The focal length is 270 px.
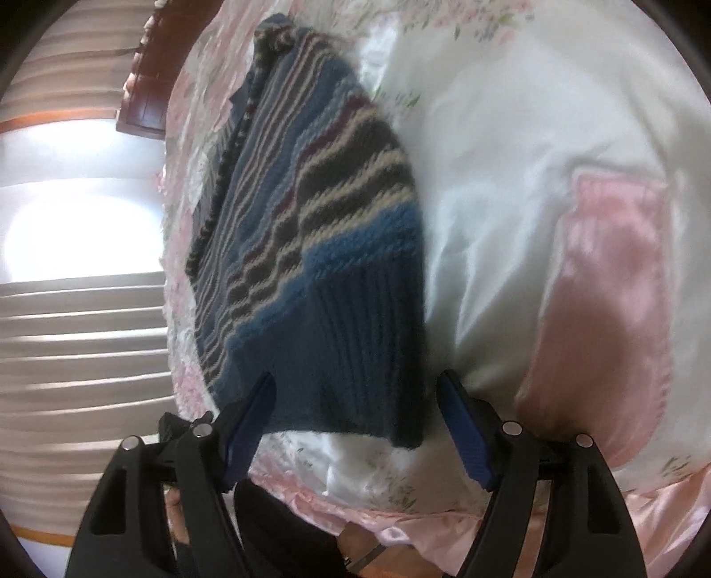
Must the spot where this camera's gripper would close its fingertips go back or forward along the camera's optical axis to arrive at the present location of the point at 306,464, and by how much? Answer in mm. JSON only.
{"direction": "forward", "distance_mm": 77}

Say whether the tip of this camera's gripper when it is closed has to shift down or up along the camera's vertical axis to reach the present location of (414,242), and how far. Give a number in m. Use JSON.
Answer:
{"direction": "up", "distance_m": 0.062}

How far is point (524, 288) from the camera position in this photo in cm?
8.0

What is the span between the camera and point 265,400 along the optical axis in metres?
0.103

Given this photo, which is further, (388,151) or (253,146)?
(253,146)

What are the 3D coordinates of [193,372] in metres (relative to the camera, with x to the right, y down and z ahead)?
(-0.375, 0.161, 0.520)

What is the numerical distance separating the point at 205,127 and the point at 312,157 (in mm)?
792

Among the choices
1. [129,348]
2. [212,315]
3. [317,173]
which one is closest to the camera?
[317,173]

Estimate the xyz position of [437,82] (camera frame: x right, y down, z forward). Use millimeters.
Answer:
(35, -97, 86)

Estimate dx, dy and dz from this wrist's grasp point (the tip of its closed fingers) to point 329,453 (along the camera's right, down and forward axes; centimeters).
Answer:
(-2.2, 7.5, 4.8)

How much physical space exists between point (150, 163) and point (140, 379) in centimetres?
169.1

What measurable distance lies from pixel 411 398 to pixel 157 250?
2.102 meters

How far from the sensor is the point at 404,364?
11.7 cm

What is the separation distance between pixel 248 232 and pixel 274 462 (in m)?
0.256

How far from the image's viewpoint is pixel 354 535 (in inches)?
8.08

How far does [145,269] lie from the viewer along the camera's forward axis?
132.9 centimetres

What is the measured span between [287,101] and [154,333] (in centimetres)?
157.6

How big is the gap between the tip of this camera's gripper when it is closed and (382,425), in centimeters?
3.0

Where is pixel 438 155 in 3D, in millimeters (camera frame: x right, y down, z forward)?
(34, -61, 97)

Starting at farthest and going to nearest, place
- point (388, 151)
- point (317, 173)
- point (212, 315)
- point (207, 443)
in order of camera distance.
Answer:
point (212, 315) → point (317, 173) → point (388, 151) → point (207, 443)

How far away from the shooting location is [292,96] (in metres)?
0.169

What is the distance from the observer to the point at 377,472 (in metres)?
0.148

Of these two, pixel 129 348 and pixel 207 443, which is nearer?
pixel 207 443

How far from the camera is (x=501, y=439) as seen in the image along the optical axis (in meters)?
0.066

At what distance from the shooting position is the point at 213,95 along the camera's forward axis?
0.605m

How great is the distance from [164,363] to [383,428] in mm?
1561

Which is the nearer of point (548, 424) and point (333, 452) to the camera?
point (548, 424)
